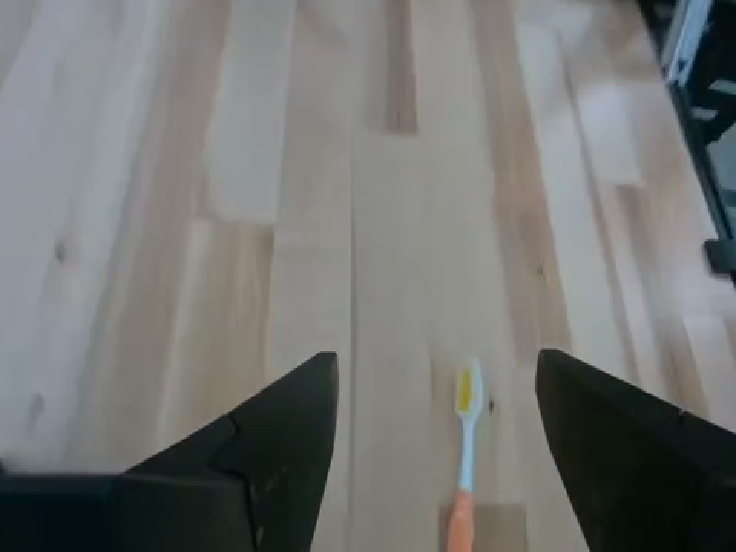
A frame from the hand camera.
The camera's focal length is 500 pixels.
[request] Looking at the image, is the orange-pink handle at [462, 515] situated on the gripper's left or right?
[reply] right
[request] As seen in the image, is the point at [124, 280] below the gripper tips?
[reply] no
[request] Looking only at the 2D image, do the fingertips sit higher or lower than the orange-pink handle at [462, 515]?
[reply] higher
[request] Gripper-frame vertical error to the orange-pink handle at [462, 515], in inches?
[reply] down: 5.3in
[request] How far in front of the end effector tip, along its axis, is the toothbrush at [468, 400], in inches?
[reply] approximately 5.2in
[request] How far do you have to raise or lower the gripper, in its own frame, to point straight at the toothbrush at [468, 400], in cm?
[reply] down: 9.6cm
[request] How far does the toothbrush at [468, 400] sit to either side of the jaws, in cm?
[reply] right: 2.7cm
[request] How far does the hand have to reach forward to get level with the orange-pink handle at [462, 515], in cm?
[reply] approximately 9.0cm
